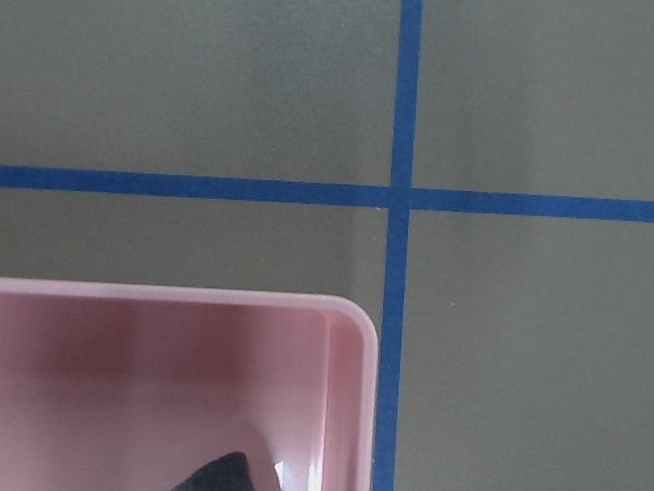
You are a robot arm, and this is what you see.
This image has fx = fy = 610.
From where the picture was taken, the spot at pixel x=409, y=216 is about 29cm away.
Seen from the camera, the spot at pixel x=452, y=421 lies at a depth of 29cm.
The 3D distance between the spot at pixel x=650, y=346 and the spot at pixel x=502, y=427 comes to 8cm.
